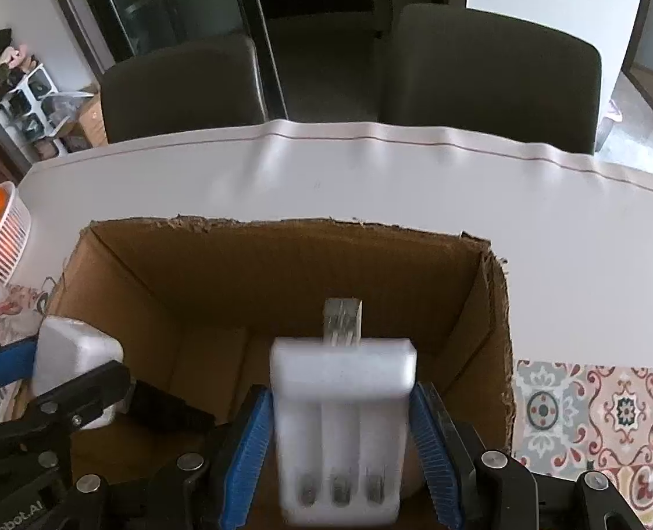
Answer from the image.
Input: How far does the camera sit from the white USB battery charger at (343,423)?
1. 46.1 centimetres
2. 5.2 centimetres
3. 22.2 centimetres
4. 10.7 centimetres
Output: 4. 10.7 centimetres
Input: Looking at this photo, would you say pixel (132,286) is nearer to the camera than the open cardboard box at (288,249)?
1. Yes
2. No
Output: 2. No
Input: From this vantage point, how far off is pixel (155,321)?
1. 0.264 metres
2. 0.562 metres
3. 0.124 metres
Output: 1. 0.264 metres
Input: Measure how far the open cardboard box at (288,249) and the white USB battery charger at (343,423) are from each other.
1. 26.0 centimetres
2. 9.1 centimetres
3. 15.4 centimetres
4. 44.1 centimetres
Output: 2. 9.1 centimetres
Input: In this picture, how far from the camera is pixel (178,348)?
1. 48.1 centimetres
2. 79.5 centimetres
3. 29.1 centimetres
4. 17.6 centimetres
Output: 3. 29.1 centimetres
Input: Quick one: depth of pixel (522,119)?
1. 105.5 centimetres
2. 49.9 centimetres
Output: 2. 49.9 centimetres
